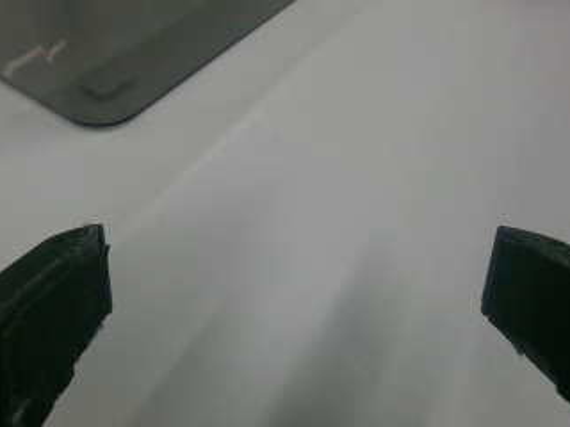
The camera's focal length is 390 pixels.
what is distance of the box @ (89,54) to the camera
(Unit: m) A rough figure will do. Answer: 0.21 m
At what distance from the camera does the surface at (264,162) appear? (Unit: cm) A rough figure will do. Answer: 18 cm
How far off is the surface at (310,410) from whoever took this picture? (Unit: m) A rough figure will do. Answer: 0.13 m
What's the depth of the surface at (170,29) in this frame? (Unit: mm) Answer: 231 mm
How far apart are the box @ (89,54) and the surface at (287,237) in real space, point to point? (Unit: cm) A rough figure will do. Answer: 15 cm
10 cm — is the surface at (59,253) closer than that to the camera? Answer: yes
